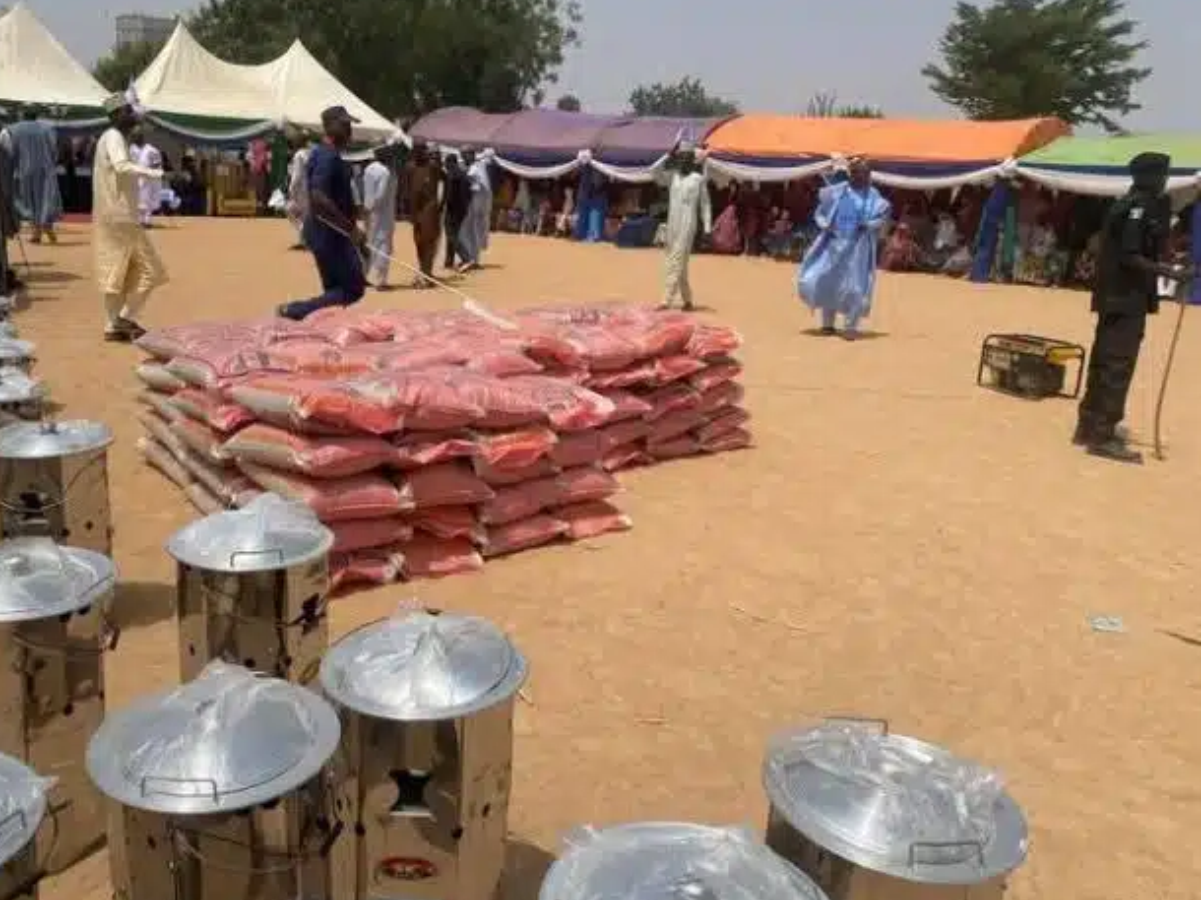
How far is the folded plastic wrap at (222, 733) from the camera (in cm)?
185.5
